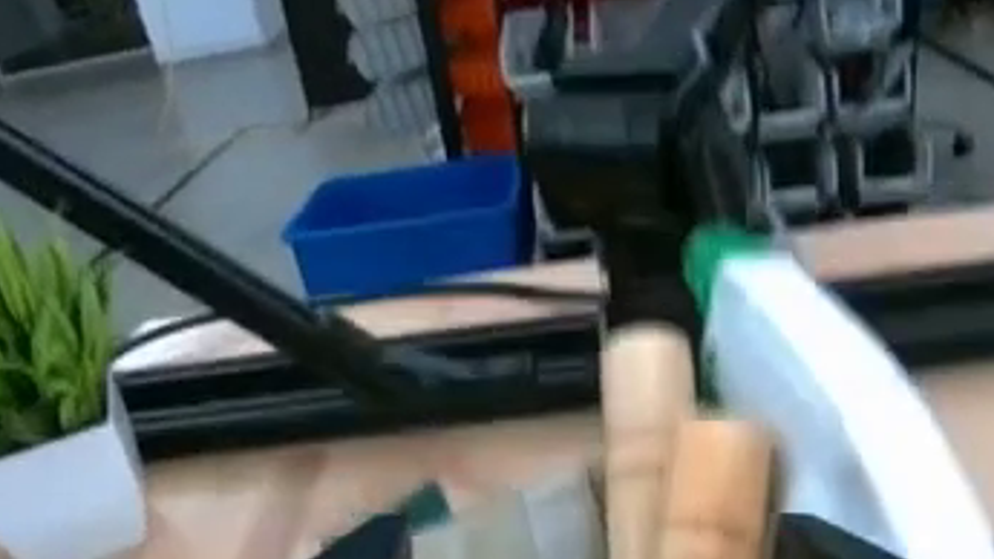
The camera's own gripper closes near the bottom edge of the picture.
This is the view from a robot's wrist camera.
The left/right displacement of the potted plant seen at column 18, row 373 relative to the tool tip is 0.200 meters to the left.
The remaining forward travel before the fingers are even with the potted plant seen at column 18, row 373 is 0.249 meters.
